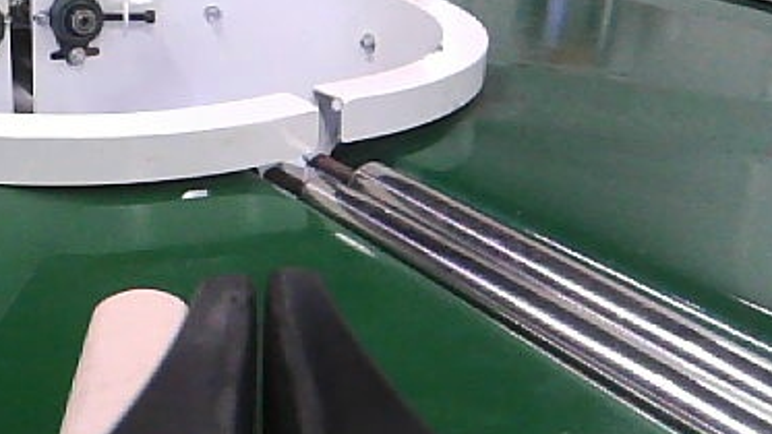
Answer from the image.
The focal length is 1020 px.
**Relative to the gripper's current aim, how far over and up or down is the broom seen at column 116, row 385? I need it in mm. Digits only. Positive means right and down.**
-44, +143

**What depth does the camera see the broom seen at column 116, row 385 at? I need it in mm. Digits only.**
341

